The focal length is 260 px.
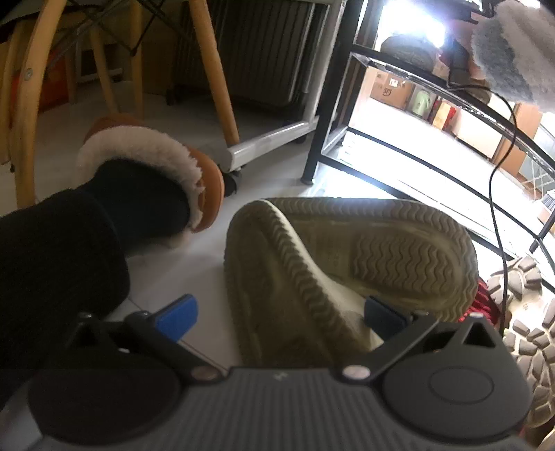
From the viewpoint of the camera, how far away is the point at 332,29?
0.379 meters

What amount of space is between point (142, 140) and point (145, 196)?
0.064 m

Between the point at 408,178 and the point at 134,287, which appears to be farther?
the point at 408,178

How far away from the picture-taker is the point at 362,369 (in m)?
0.060

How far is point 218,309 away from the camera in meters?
0.233

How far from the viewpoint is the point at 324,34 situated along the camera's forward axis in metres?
0.391

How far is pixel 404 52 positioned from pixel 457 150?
5.384ft

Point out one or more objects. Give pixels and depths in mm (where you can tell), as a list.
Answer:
- knobbly-soled shoe (531, 330)
- brown fleece-lined slipper (163, 163): 251 mm
- black cable (491, 186)
- black shoe rack (398, 65): 292 mm

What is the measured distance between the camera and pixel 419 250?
7.53 inches

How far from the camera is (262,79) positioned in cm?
52.6

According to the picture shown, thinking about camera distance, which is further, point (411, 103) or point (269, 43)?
point (411, 103)

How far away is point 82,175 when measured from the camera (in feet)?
0.720

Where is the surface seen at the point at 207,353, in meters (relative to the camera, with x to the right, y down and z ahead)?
(-0.061, 0.101, 0.196)

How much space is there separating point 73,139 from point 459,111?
3.136 m

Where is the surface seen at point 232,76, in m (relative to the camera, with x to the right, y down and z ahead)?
(-0.117, -0.395, 0.551)

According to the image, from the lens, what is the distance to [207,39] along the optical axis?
293 millimetres

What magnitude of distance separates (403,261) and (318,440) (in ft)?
0.616
